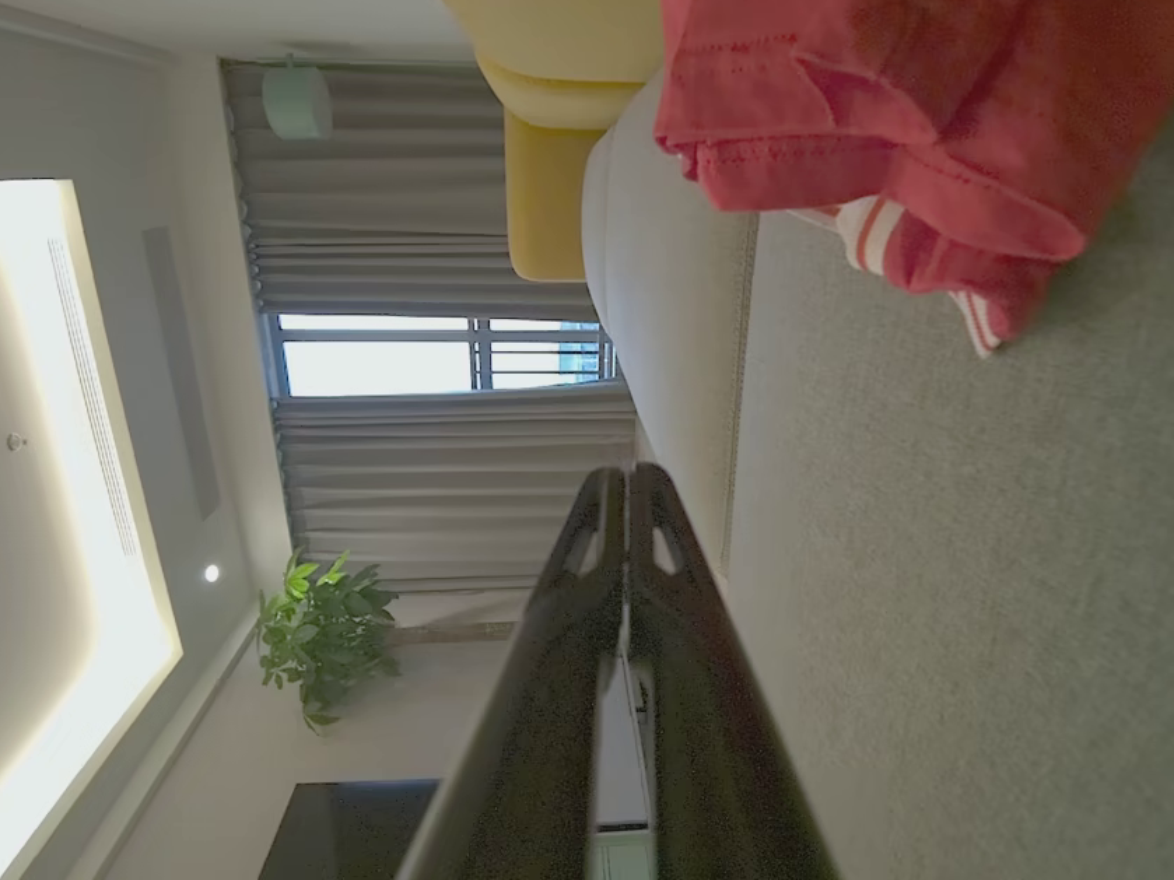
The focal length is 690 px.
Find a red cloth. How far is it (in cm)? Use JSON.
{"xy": [927, 56], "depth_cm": 11.1}
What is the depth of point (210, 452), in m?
3.68
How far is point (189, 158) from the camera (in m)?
3.26
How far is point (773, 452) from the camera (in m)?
0.33
